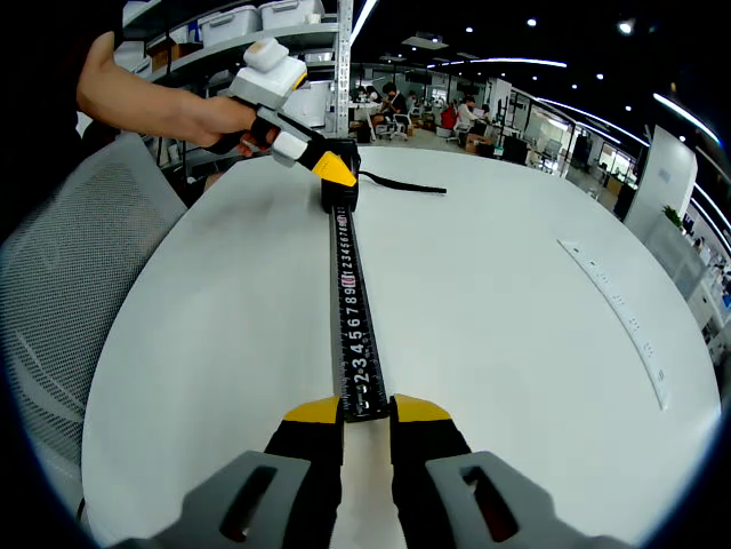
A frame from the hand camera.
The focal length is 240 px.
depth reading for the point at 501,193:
38.3 cm.
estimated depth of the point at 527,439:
10.5 cm.
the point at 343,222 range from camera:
24.7 cm.
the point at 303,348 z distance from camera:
15.3 cm.
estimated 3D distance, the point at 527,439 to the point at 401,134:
462.5 cm.
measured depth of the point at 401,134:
376.3 cm.
